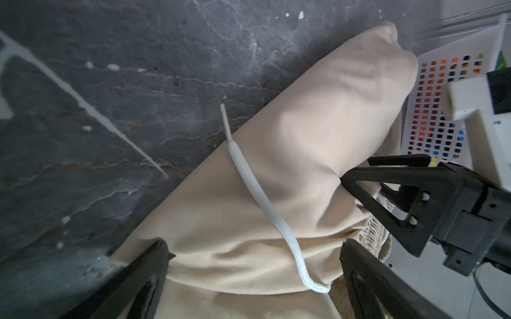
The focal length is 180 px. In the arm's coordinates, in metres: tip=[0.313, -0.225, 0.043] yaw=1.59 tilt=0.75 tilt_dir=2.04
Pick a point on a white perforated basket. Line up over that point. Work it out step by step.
White perforated basket: pixel (433, 136)
Going straight down, the gripper lands at: (237, 242)
Error right in the picture ≈ 0.446 m
Error up in the picture ≈ 0.035 m
Picture right, in the arm's axes = (cos(yaw), sin(yaw)) = (cos(1.59), sin(1.59)) = (-0.019, 1.000)
Picture up, in the arm's axes = (-sin(yaw), cos(yaw)) = (-1.000, -0.019)
Move = error right × picture right + error up × picture up = 0.446 × (-0.019, 1.000) + 0.035 × (-1.000, -0.019) = (-0.043, 0.445) m
Goal = tip + move = (0.313, -0.225) + (-0.043, 0.445) = (0.270, 0.220) m
Length of the move = √((-0.043)² + 0.445²) = 0.447 m
Lined up before the move (within 0.02 m)? 0.447 ≥ 0.02, so no
